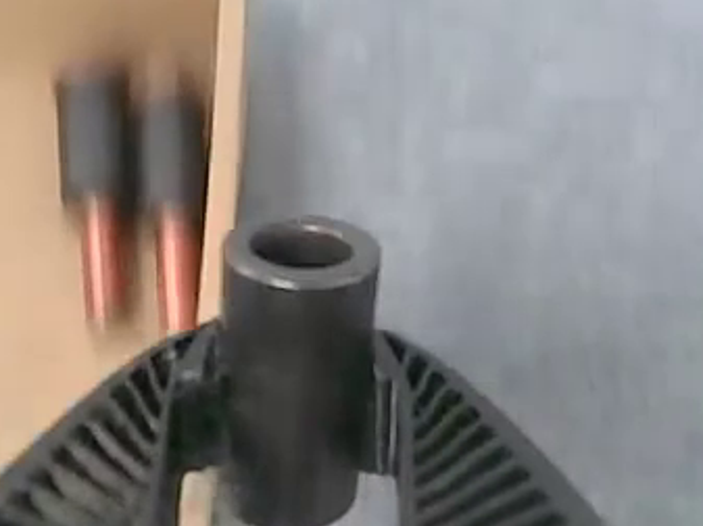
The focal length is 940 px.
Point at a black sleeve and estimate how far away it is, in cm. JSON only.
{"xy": [299, 322], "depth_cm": 11.2}
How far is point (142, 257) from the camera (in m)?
0.269
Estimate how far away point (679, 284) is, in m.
0.287
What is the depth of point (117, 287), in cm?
25.7
